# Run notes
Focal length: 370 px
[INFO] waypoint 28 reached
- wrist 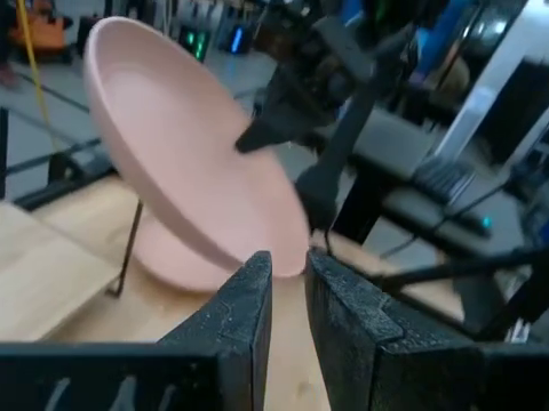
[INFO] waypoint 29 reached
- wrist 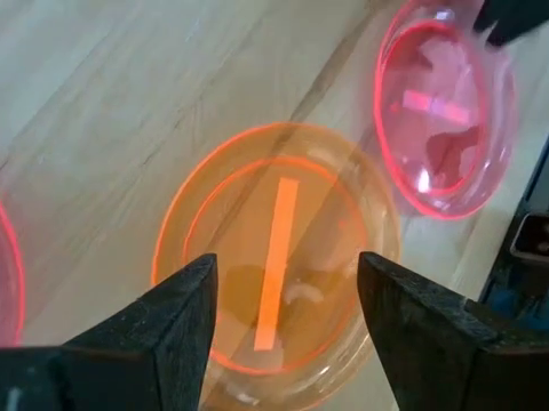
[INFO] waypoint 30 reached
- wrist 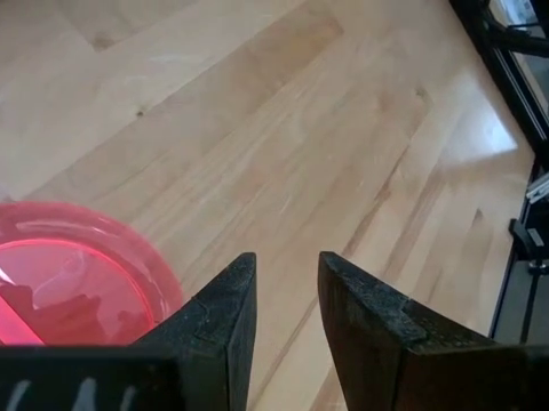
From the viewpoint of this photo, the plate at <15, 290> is 17 cm away.
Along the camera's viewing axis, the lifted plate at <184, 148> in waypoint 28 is 27 cm out.
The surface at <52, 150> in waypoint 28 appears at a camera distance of 231 cm.
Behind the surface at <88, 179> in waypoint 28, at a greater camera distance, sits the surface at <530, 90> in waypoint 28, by 361 cm.
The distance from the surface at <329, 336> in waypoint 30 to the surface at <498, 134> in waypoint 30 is 60 cm.
